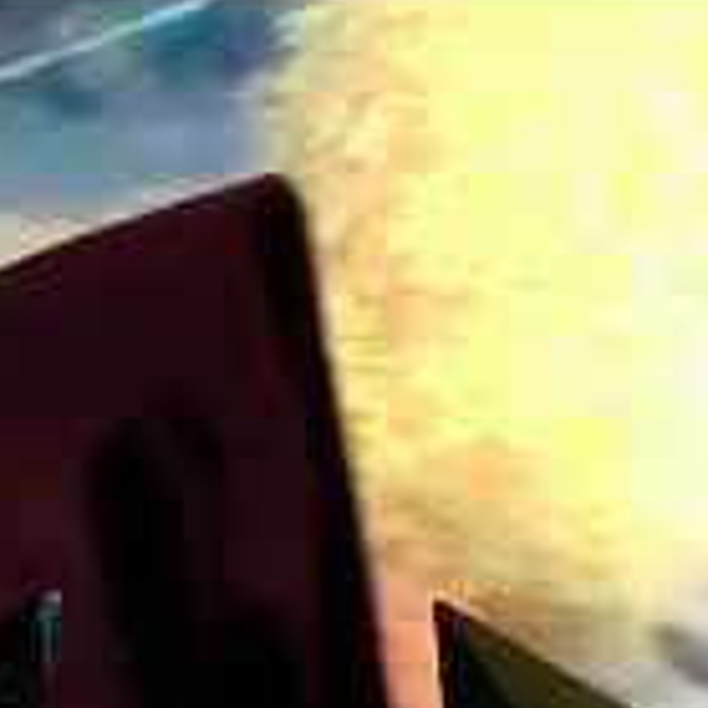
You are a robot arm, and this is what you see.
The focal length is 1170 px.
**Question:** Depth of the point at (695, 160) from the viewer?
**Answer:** Roughly 191 millimeters

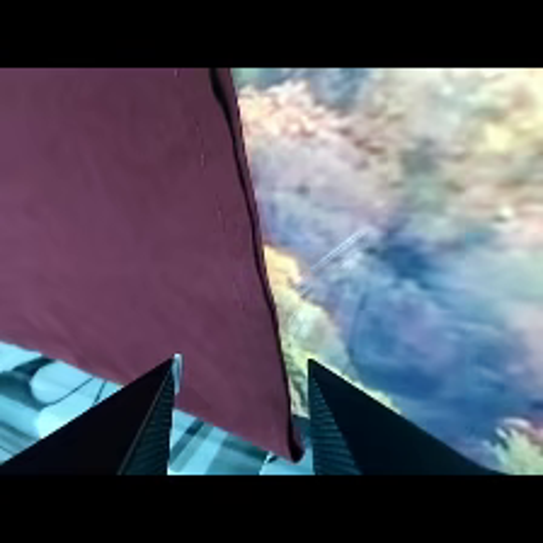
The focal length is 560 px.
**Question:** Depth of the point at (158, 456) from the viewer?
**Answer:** Roughly 174 millimeters

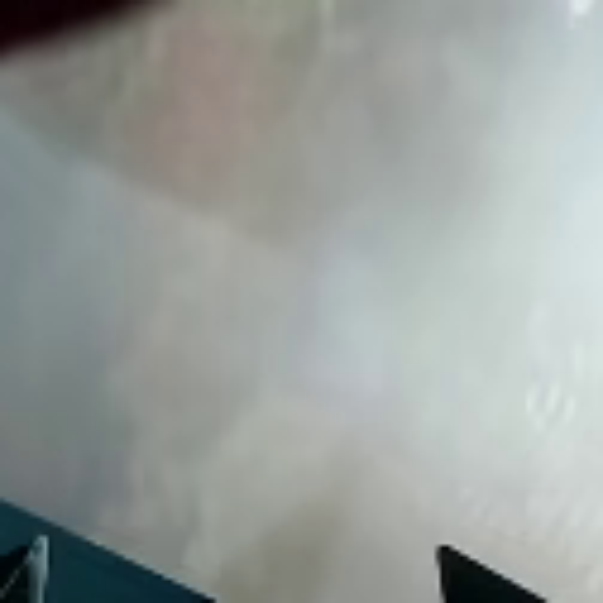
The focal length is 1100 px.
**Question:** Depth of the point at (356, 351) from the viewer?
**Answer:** Roughly 398 millimeters

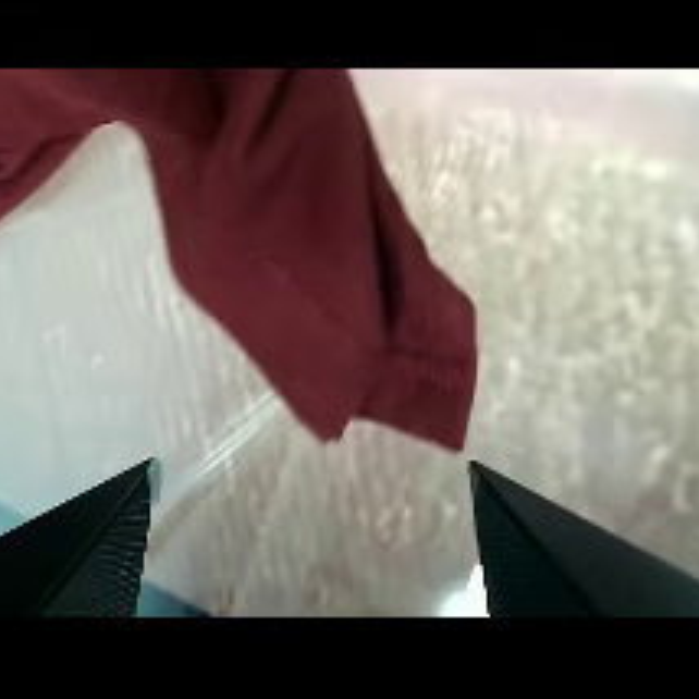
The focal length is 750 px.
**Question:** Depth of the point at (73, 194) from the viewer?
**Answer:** Roughly 245 millimeters

